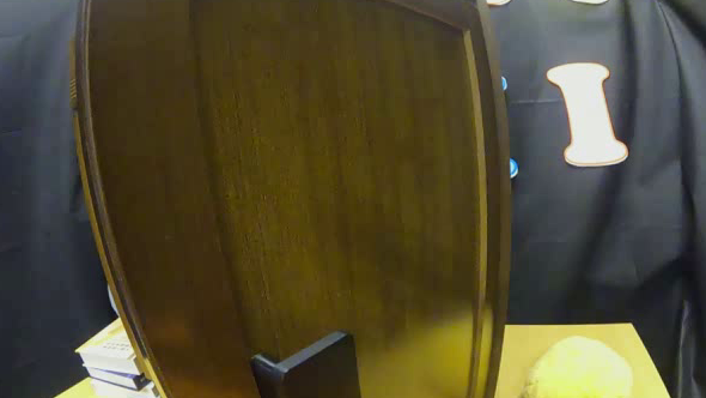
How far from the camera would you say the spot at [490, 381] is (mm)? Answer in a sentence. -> The spot at [490, 381] appears at a camera distance of 330 millimetres.
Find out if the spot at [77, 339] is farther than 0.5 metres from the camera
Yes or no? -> yes
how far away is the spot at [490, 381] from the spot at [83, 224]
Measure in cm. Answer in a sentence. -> The real-world distance between the spot at [83, 224] and the spot at [490, 381] is approximately 138.0 centimetres.
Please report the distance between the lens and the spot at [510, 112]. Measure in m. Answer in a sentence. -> The spot at [510, 112] lies at roughly 0.929 metres from the camera.
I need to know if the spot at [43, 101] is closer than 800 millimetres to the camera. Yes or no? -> no
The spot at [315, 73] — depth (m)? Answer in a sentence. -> Relative to the camera, the spot at [315, 73] sits at a depth of 0.149 metres.
